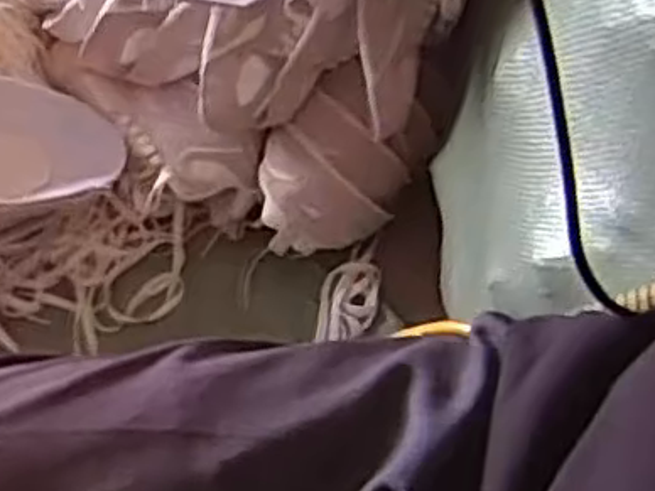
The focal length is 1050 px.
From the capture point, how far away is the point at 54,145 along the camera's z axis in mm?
985

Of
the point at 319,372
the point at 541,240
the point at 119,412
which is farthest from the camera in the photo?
the point at 541,240

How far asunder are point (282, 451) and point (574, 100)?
34.5 cm

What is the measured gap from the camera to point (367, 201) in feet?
3.304

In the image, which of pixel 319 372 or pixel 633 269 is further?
pixel 633 269

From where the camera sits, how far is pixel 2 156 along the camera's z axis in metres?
0.967

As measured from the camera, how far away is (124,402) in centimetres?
44.0

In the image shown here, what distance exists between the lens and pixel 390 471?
0.443 meters

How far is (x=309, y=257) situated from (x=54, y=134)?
0.914ft

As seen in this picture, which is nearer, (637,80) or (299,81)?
(637,80)

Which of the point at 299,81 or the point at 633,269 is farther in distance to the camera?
the point at 299,81

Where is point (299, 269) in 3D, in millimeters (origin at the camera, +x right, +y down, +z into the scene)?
(-29, 24, 1061)

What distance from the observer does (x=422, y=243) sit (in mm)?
1057

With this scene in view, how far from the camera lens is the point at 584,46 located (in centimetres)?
66.7

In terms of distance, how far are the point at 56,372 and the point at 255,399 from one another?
0.290 ft

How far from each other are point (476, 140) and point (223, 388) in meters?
0.396

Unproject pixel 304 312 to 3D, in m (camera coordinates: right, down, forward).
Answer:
(-0.024, 0.068, 1.062)

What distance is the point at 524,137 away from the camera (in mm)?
717

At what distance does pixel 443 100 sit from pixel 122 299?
38.4 cm

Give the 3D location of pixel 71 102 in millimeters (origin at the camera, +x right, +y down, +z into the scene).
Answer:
(-247, -139, 997)

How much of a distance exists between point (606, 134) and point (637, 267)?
0.082 m

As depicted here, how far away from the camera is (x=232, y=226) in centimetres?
106.8

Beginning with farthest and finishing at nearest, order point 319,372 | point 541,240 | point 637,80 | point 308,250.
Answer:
1. point 308,250
2. point 541,240
3. point 637,80
4. point 319,372
